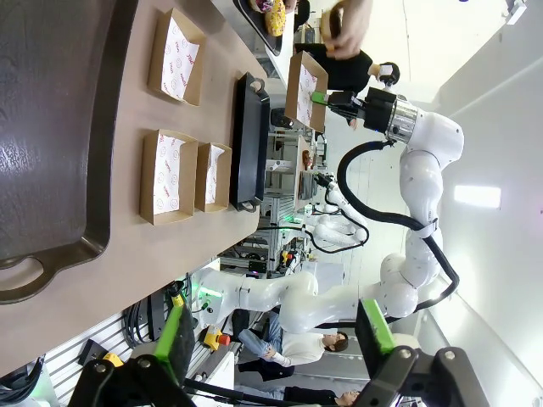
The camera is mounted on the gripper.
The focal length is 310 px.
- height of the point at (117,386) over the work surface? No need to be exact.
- 22 cm
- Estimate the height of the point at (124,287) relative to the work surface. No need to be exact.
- 0 cm
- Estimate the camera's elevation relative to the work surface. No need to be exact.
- 29 cm
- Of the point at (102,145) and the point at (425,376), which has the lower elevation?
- the point at (102,145)
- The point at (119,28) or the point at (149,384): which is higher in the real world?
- the point at (149,384)
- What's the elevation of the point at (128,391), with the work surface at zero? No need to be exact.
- 22 cm
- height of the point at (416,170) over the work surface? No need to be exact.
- 45 cm
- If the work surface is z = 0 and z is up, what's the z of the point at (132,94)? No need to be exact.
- 0 cm
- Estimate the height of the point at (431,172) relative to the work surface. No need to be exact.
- 48 cm
